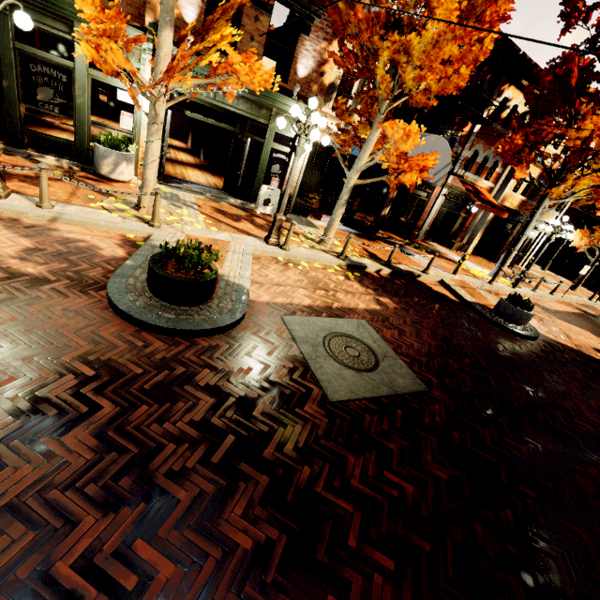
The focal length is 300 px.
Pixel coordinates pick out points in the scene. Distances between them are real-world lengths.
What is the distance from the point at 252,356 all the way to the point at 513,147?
13.5 metres

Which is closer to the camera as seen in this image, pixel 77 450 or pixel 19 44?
pixel 77 450

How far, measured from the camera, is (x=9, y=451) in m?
2.46

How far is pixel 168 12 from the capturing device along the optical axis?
5676mm

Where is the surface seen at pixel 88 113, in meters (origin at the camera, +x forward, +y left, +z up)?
(8.65, 6.09, 5.36)

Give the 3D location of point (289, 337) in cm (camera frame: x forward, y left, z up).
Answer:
(516, 19, -64)

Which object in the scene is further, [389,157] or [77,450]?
[389,157]

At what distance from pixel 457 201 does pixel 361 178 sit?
7.85 metres

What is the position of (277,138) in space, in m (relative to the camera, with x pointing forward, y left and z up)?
(24.88, 1.83, 13.41)

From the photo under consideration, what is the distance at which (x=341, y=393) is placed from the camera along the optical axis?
14.2ft

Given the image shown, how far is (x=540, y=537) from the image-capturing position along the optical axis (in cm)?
337

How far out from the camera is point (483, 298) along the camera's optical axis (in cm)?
1116

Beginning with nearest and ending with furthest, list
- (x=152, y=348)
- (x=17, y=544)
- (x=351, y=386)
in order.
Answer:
(x=17, y=544) → (x=152, y=348) → (x=351, y=386)

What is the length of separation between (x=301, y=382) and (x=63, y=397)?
107 inches

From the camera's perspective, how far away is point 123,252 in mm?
5805

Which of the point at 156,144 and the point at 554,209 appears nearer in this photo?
the point at 156,144

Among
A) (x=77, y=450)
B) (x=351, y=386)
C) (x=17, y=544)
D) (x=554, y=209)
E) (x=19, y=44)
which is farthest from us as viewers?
(x=554, y=209)

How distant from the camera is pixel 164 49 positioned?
5926 millimetres

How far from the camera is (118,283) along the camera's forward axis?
4641mm

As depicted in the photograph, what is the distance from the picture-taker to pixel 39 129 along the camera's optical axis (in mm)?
11203

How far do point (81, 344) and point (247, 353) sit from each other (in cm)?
204

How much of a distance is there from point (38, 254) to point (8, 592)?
15.3 ft

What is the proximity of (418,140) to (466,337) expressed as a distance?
5009mm
